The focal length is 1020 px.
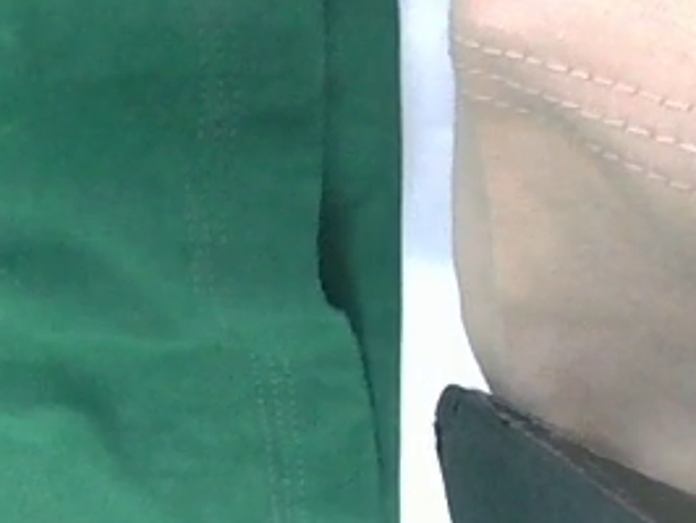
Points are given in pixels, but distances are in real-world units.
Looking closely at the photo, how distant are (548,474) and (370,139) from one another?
0.300ft

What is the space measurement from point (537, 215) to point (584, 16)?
0.02m

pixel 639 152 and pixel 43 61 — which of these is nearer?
pixel 639 152

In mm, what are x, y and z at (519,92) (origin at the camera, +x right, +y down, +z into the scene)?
(18, -19, 117)

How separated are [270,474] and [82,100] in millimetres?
87

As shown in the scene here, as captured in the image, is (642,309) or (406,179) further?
(406,179)

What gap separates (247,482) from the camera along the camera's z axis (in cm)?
21.3

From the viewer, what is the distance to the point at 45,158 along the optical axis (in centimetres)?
19.5

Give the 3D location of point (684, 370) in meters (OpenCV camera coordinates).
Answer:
(0.036, 0.012, 0.119)

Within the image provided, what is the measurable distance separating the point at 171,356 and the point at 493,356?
8.8 cm

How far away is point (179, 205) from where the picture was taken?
0.20 m

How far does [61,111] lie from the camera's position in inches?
7.55

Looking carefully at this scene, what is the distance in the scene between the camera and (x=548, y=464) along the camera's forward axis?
115 millimetres

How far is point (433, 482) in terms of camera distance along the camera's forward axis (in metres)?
0.23

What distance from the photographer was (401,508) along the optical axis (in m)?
0.23

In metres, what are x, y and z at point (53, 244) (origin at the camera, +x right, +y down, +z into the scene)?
(-0.061, -0.003, 0.201)

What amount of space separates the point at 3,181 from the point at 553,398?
120 mm

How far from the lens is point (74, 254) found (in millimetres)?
201

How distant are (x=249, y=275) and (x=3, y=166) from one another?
0.179ft

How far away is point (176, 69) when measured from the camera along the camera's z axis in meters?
0.19
